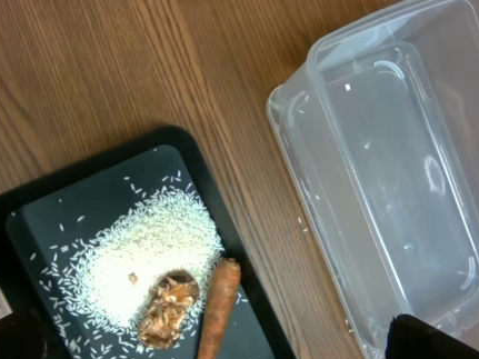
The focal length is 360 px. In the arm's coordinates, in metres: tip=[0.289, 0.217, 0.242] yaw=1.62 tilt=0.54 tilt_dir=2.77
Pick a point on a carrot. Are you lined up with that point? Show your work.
Carrot: at (223, 283)
Where the gripper would land: (151, 245)
Error right in the picture ≈ 0.063 m
Error up in the picture ≈ -0.033 m
Picture right, in the arm's axes = (cos(yaw), sin(yaw)) = (cos(1.62), sin(1.62)) = (-0.049, 0.999)
Picture up, in the arm's axes = (-sin(yaw), cos(yaw)) = (-0.999, -0.049)
Move = error right · picture right + error up · picture up = 0.063 · (-0.049, 0.999) + (-0.033) · (-0.999, -0.049) = (0.030, 0.065) m
Target = tip + move = (0.289, 0.217) + (0.030, 0.065) = (0.319, 0.282) m
Length of the move = √(0.030² + 0.065²) = 0.072 m
Lined up (within 0.02 m)? 0.072 ≥ 0.02, so no
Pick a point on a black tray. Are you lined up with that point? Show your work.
Black tray: at (88, 190)
Where the gripper would land: (151, 245)
Error right in the picture ≈ -0.056 m
Error up in the picture ≈ 0.049 m
Picture right, in the arm's axes = (cos(yaw), sin(yaw)) = (cos(1.62), sin(1.62)) = (-0.049, 0.999)
Picture up, in the arm's axes = (-sin(yaw), cos(yaw)) = (-0.999, -0.049)
Move = error right · picture right + error up · picture up = -0.056 · (-0.049, 0.999) + 0.049 · (-0.999, -0.049) = (-0.046, -0.058) m
Target = tip + move = (0.289, 0.217) + (-0.046, -0.058) = (0.243, 0.159) m
Length of the move = √((-0.046)² + (-0.058)²) = 0.074 m
Lined up (within 0.02 m)? 0.074 ≥ 0.02, so no
